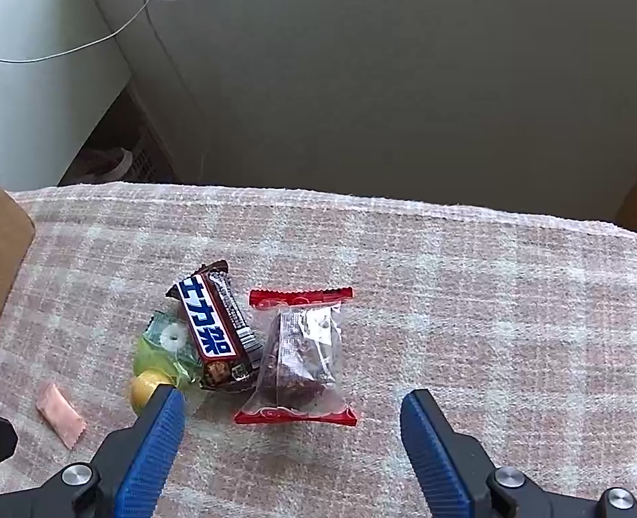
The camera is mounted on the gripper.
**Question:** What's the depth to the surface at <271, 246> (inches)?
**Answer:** 10.1

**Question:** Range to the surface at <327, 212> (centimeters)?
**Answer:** 26.1

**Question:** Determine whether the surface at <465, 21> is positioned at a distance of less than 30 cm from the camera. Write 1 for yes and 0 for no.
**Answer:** 0

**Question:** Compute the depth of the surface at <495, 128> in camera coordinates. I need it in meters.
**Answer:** 0.602

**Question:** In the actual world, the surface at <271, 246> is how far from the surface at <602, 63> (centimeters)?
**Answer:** 55.5

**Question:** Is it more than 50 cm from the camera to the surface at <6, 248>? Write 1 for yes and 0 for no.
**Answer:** 0

